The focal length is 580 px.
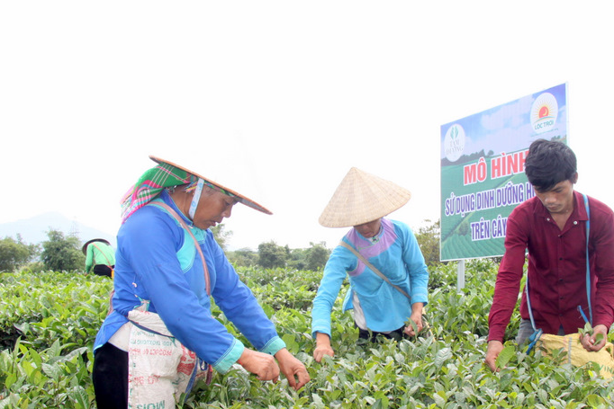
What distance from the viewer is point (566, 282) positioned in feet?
10.2

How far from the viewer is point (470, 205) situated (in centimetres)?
653

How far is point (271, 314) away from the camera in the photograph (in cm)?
453

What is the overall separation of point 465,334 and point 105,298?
3.39 metres

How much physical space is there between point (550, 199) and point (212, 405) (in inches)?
76.2

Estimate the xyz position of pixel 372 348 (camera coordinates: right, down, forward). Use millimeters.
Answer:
(373, 822, 3225)

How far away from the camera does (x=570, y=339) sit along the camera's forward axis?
9.43ft

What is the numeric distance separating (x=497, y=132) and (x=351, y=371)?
431cm

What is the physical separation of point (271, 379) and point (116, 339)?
0.68 m

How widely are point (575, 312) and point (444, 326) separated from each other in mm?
994

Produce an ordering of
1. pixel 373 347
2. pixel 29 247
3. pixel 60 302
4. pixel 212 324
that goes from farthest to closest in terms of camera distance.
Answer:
pixel 29 247, pixel 60 302, pixel 373 347, pixel 212 324

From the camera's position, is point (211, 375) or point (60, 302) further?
point (60, 302)

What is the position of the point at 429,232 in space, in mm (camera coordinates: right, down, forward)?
(3476, 787, 16014)

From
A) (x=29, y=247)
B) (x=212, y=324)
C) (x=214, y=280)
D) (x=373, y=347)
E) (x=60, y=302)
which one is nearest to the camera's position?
(x=212, y=324)

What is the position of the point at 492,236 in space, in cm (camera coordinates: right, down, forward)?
(204, 36, 619)

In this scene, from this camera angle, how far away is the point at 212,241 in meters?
2.83

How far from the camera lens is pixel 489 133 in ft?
20.8

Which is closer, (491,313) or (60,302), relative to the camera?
(491,313)

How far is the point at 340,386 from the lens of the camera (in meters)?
2.56

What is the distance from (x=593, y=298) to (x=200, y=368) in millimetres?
2162

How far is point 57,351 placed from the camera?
3.43 meters

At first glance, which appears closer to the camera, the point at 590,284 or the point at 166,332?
the point at 166,332

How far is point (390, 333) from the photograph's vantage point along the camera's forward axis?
3870 millimetres
